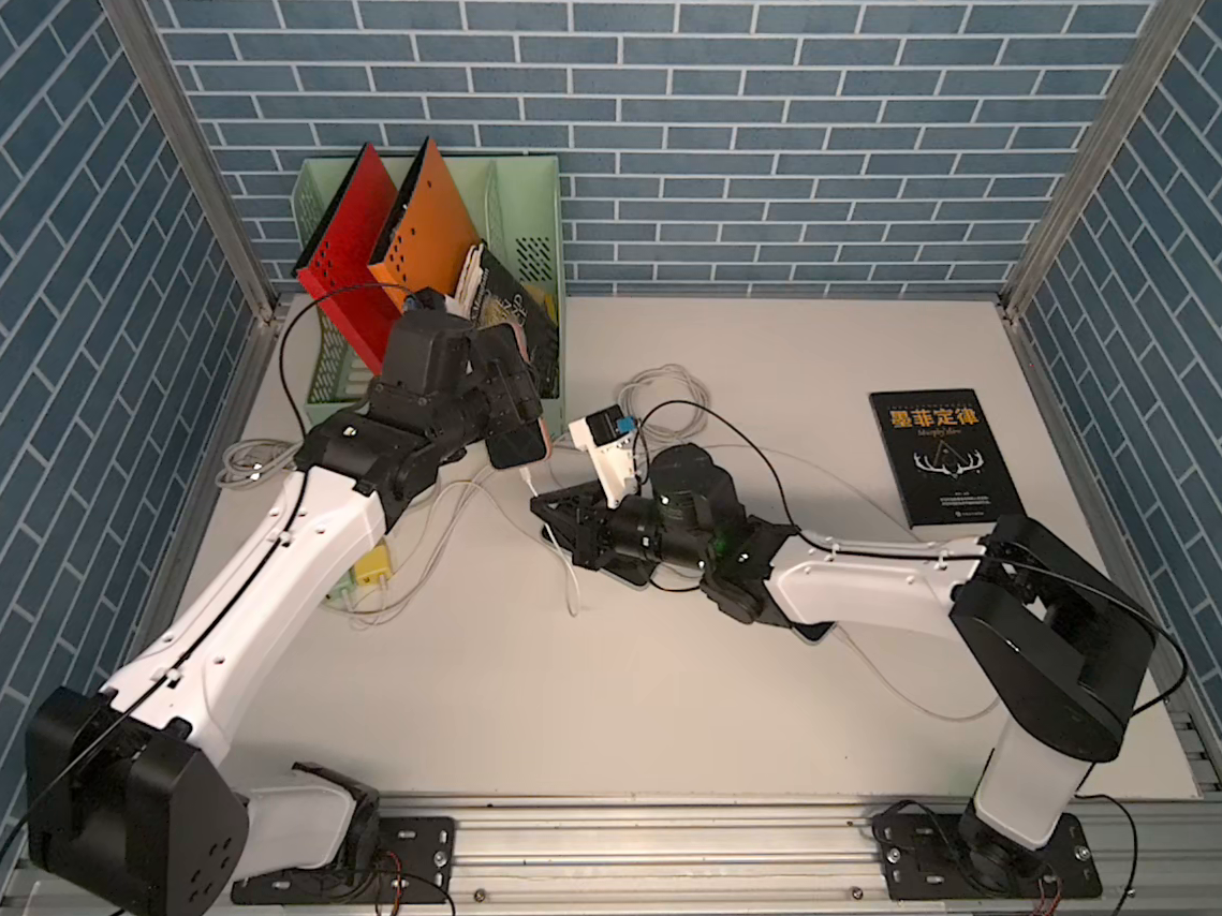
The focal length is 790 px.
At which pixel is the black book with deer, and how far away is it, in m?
(950, 429), 1.062 m
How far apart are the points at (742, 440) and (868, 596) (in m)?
0.266
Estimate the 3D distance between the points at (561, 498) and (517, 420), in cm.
11.6
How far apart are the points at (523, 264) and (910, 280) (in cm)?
61.2
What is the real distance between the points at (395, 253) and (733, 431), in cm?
41.0
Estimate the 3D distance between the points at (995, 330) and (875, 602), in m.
0.797
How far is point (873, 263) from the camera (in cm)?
122.5
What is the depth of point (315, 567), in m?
0.495
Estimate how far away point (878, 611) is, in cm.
57.3
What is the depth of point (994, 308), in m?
1.242
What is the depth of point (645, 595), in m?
0.928
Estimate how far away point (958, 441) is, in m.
1.060
